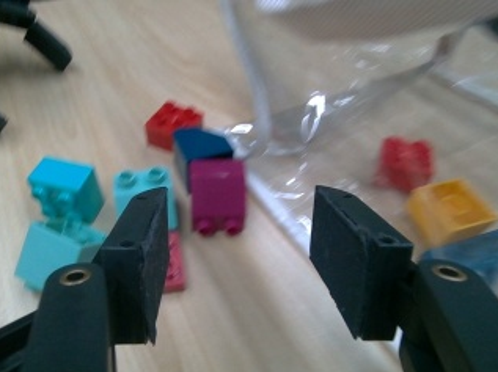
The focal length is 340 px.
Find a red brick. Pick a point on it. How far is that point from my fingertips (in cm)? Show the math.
Where the fingertips would meet: pixel (240, 208), depth ~ 11.2 cm
Red brick: pixel (406, 165), depth ~ 21.6 cm
Ahead = object depth - fingertip depth = 21.6 - 11.2 = 10.4 cm
Right of the fingertips ~ 11.4 cm
Down from the fingertips ~ -2.1 cm
Straight-line distance = sqrt(ahead**2 + right**2 + down**2) = sqrt(10.4**2 + 11.4**2 + (-2.1)**2) = 15.6 cm
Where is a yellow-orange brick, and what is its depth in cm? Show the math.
Position in the image: (448, 209)
Edge pixels: (418, 229), (475, 193)
Apparent span = sqrt((475 - 418)**2 + (229 - 193)**2) = 67 px
Physical span ~ 3.9 cm
Distance = focal length * physical span / apparent span = 340 * 3.9 / 67 = 19.8 cm
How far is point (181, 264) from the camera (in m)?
0.179
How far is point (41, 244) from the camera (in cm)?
16.3
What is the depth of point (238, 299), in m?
0.177
